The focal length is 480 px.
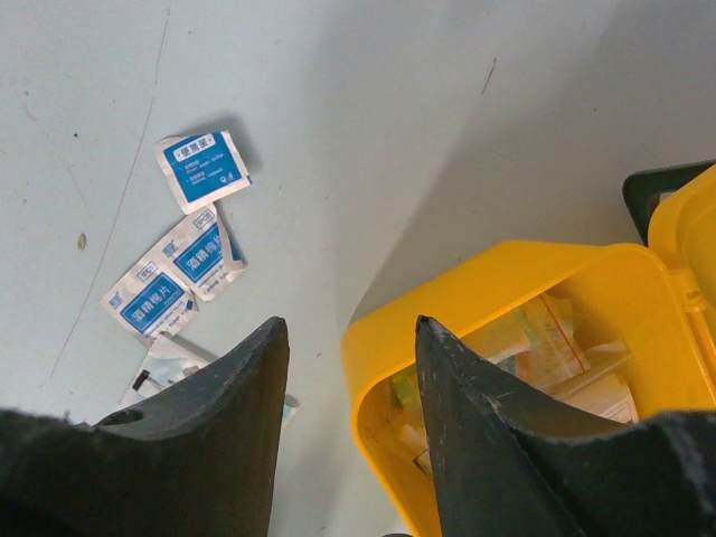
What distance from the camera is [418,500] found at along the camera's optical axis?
0.734 ft

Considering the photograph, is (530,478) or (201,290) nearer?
(530,478)

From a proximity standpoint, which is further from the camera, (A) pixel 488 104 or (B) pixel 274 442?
(A) pixel 488 104

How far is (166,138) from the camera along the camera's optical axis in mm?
298

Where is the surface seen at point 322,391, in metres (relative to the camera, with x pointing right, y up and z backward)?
(-0.024, -0.084, -0.329)

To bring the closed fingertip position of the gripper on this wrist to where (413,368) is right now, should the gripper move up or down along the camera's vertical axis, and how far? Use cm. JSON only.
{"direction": "down", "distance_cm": 4.2}

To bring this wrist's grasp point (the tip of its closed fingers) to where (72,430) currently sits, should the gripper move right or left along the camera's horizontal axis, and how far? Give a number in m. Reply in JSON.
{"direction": "left", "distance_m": 0.022}

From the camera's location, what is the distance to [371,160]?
316mm

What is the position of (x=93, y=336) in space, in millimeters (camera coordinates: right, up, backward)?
(-171, -44, -307)

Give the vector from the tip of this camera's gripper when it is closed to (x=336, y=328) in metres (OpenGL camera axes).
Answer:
(-0.013, -0.023, -0.176)

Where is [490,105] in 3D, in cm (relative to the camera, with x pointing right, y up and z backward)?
(8.8, 10.8, -32.1)

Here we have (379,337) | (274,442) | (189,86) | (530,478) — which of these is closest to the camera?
(530,478)

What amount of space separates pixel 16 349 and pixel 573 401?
13.50 inches

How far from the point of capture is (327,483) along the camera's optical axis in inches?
13.28

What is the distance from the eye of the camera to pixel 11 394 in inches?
11.98

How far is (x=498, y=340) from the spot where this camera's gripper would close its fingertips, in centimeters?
15.6

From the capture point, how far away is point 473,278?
10.85 inches

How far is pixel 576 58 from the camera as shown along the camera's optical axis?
32.4 cm

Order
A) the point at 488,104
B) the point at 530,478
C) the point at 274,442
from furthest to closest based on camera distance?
the point at 488,104 > the point at 274,442 > the point at 530,478

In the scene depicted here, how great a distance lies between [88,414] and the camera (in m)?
0.312

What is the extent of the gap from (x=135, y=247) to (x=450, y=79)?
23.0 centimetres

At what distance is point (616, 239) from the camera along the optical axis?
34.2cm

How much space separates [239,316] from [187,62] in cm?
16.3

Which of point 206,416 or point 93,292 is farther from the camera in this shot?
point 93,292

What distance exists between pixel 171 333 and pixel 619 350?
0.887ft

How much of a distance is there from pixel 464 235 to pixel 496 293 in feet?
0.351

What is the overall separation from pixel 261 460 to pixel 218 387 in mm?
25
